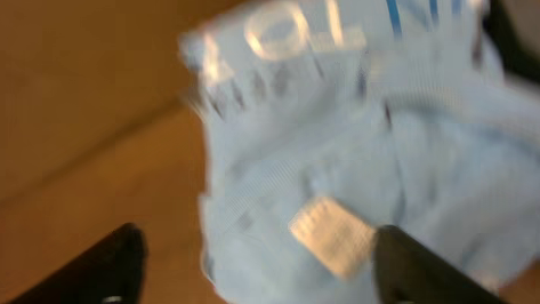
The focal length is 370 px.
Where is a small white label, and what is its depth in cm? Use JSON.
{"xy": [331, 231], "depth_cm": 20.3}
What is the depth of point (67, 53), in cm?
35.0
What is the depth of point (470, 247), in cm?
19.0
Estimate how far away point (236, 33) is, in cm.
25.2
